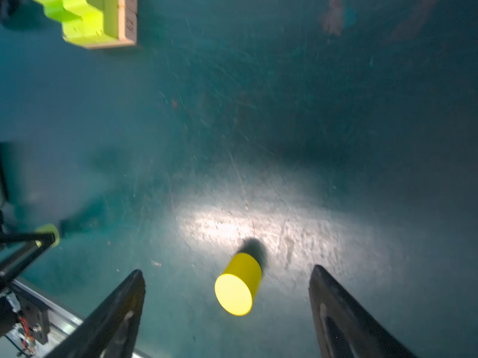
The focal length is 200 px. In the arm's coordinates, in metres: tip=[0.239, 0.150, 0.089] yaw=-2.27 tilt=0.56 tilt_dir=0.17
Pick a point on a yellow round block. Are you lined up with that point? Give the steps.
Yellow round block: pixel (237, 285)
Going straight down, the gripper lands at: (261, 218)
Gap right in the image ≈ -0.011 m
Gap up in the image ≈ -0.040 m
Image right, in the arm's axes = (cos(yaw), sin(yaw)) = (cos(-2.27), sin(-2.27)) = (-0.644, -0.765)
Image up, in the arm's axes = (-sin(yaw), cos(yaw)) = (0.765, -0.644)
Move = gap right × image right + gap up × image up = -0.011 × (-0.644, -0.765) + (-0.040) × (0.765, -0.644) = (-0.024, 0.034) m
Goal = tip + move = (0.239, 0.150) + (-0.024, 0.034) = (0.215, 0.184) m
Distance to move = √((-0.024)² + 0.034²) = 0.042 m
Lined up (within 0.02 m)? 0.042 ≥ 0.02, so no
